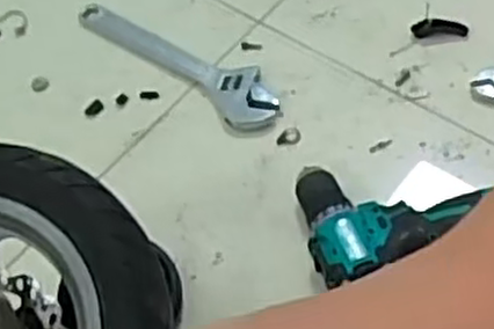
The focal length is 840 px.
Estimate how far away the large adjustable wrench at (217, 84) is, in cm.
93.4
